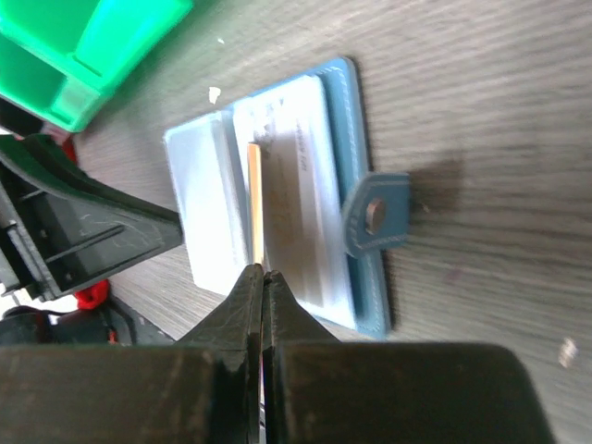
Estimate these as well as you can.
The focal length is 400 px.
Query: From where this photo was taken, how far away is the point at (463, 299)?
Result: 13 centimeters
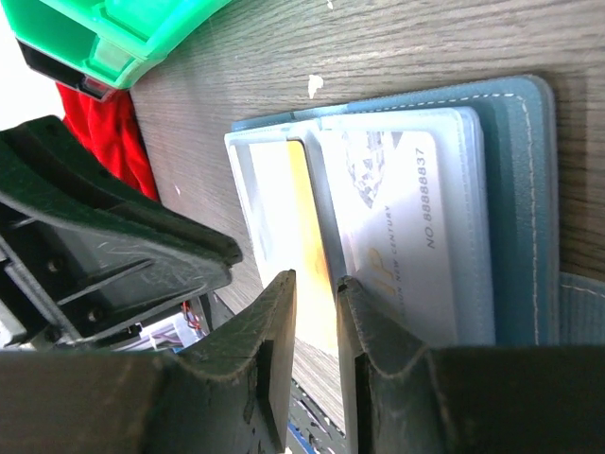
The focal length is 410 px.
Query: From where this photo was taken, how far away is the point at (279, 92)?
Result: 16 centimeters
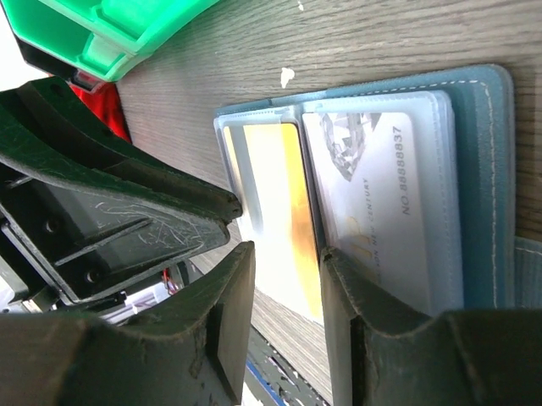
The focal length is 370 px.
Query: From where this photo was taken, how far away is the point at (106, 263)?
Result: 18 centimeters
